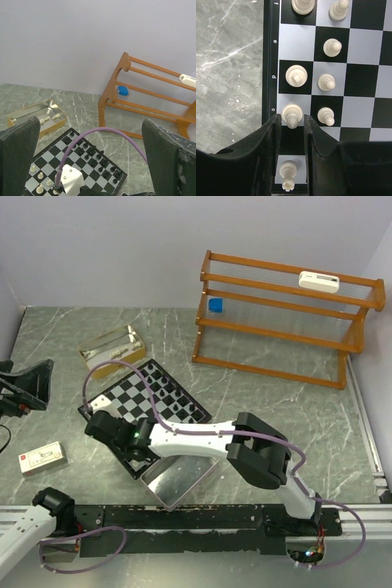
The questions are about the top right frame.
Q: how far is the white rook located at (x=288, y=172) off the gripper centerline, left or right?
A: 0.005 metres left
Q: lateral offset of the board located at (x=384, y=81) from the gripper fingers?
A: 0.089 metres right
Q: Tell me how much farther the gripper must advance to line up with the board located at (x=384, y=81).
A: 0.041 metres
